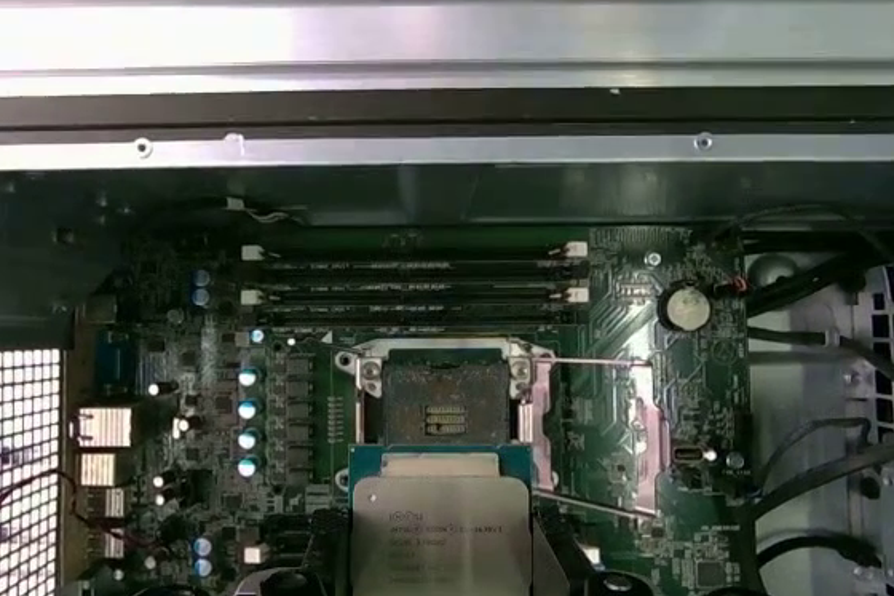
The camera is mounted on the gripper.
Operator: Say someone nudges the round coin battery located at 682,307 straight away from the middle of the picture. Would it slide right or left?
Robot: right
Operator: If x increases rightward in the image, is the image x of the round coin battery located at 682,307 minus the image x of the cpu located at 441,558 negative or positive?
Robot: positive
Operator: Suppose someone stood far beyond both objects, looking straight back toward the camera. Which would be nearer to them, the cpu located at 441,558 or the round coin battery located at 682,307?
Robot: the round coin battery
